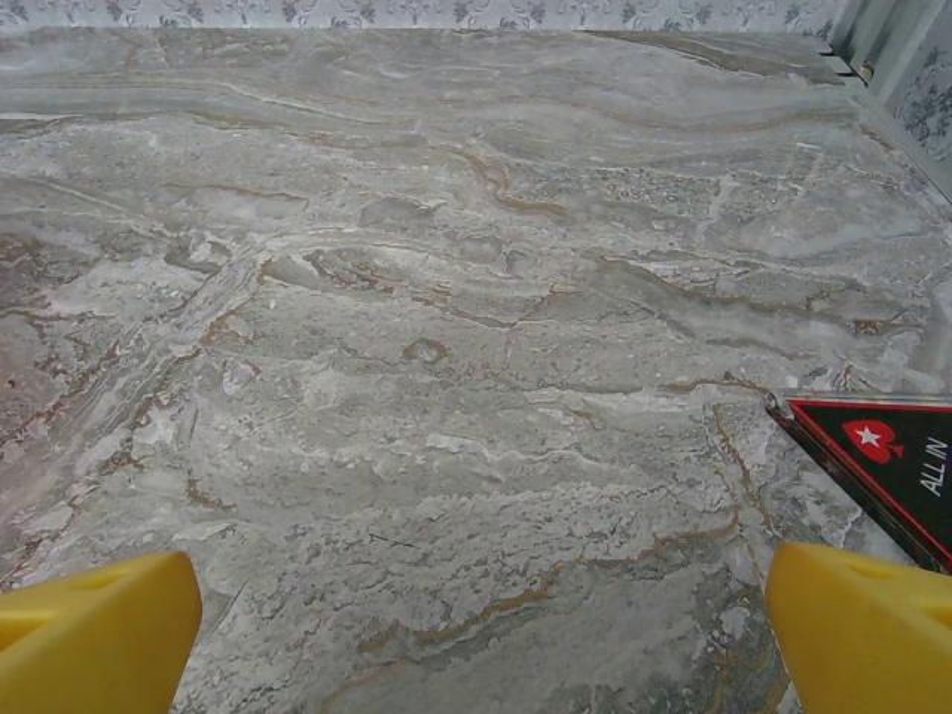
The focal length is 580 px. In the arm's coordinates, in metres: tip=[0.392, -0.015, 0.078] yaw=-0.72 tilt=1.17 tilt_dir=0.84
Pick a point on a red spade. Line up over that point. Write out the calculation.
Red spade: pixel (869, 436)
Spot straight below the gripper: (480, 671)
Error right in the image ~ 0.118 m
Error up in the image ~ 0.061 m
Image right, in the arm's axes = (cos(yaw), sin(yaw)) = (cos(-0.72), sin(-0.72)) = (0.752, -0.659)
Image up, in the arm's axes = (-sin(yaw), cos(yaw)) = (0.659, 0.752)
Move = error right * image right + error up * image up = 0.118 * (0.752, -0.659) + 0.061 * (0.659, 0.752) = (0.129, -0.032) m
Goal = tip + move = (0.392, -0.015) + (0.129, -0.032) = (0.521, -0.047) m
Length of the move = sqrt(0.129**2 + (-0.032)**2) = 0.133 m
Lined up already (within 0.02 m)? 0.133 >= 0.02, so no
